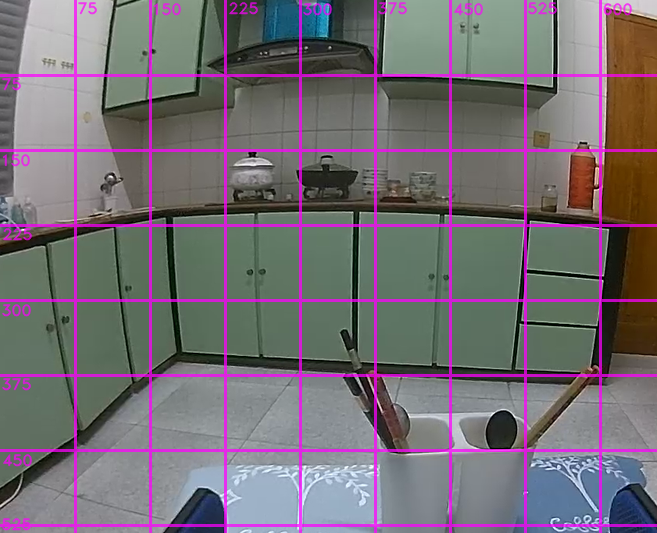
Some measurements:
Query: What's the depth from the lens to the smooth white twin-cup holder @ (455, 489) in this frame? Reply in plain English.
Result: The camera is 42 centimetres from the smooth white twin-cup holder @ (455, 489).
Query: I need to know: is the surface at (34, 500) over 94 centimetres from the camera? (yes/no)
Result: yes
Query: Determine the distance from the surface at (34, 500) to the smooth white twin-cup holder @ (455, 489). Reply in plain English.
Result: I get 142 centimetres.
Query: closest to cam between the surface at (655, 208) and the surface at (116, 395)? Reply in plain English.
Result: The surface at (116, 395), I think.
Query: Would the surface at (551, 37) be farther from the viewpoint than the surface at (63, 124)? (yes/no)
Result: no
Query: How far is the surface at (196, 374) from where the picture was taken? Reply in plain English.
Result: 221 centimetres or so.
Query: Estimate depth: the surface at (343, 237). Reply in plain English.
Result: About 210 centimetres from the camera.
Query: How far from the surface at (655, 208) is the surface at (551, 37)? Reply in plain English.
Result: Somewhere around 116 centimetres.
